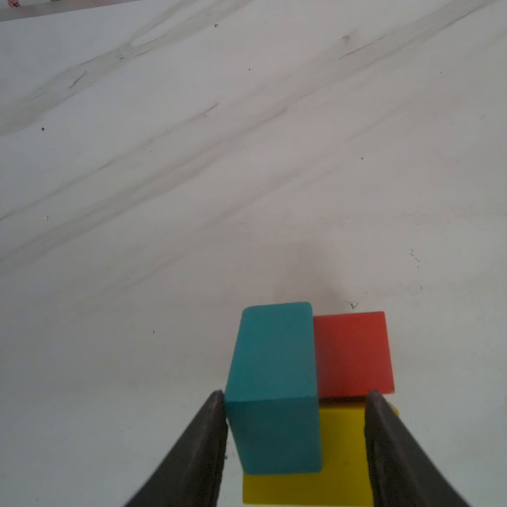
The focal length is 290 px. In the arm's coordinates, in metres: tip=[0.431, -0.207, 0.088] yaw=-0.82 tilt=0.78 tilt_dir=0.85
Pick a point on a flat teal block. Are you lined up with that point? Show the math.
Flat teal block: pixel (271, 364)
Going straight down, the gripper lands at: (293, 410)
Gap right in the picture: about -0.008 m
Gap up in the picture: about 0.013 m
Picture right, in the arm's axes = (cos(yaw), sin(yaw)) = (cos(-0.82), sin(-0.82)) = (0.682, -0.731)
Picture up, in the arm's axes = (-sin(yaw), cos(yaw)) = (0.731, 0.682)
Move = gap right * picture right + gap up * picture up = -0.008 * (0.682, -0.731) + 0.013 * (0.731, 0.682) = (0.004, 0.015) m
New position = tip + move = (0.431, -0.207) + (0.004, 0.015) = (0.435, -0.192) m
Distance to move = sqrt(0.004^2 + 0.015^2) = 0.016 m
Lined up (within 0.02 m)? 0.016 < 0.02, so yes
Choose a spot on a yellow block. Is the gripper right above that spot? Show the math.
Yellow block: pixel (337, 438)
Going straight down, the gripper lands at: (293, 410)
Gap right in the picture: about 0.015 m
Gap up in the picture: about -0.013 m
Picture right, in the arm's axes = (cos(yaw), sin(yaw)) = (cos(-0.82), sin(-0.82)) = (0.682, -0.731)
Picture up, in the arm's axes = (-sin(yaw), cos(yaw)) = (0.731, 0.682)
Move = gap right * picture right + gap up * picture up = 0.015 * (0.682, -0.731) + (-0.013) * (0.731, 0.682) = (0.001, -0.020) m
New position = tip + move = (0.431, -0.207) + (0.001, -0.020) = (0.432, -0.227) m
Distance to move = sqrt(0.001^2 + (-0.020)^2) = 0.02002 m
Lined up (within 0.02 m)? 0.02002 >= 0.02, so no
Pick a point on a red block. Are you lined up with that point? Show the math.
Red block: pixel (353, 355)
Going straight down, the gripper lands at: (293, 410)
Gap right in the picture: about 0.023 m
Gap up in the picture: about 0.016 m
Picture right, in the arm's axes = (cos(yaw), sin(yaw)) = (cos(-0.82), sin(-0.82)) = (0.682, -0.731)
Picture up, in the arm's axes = (-sin(yaw), cos(yaw)) = (0.731, 0.682)
Move = gap right * picture right + gap up * picture up = 0.023 * (0.682, -0.731) + 0.016 * (0.731, 0.682) = (0.027, -0.006) m
New position = tip + move = (0.431, -0.207) + (0.027, -0.006) = (0.458, -0.213) m
Distance to move = sqrt(0.027^2 + (-0.006)^2) = 0.028 m
Lined up (within 0.02 m)? 0.028 >= 0.02, so no
